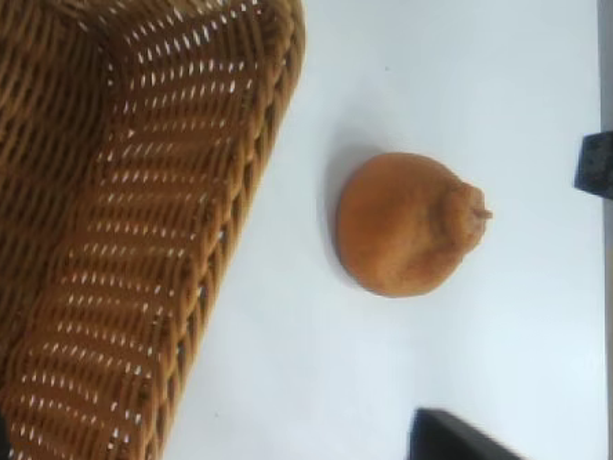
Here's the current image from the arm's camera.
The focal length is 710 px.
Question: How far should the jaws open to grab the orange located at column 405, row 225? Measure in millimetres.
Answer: 81 mm

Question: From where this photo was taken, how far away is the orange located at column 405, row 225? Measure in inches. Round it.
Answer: 16 in

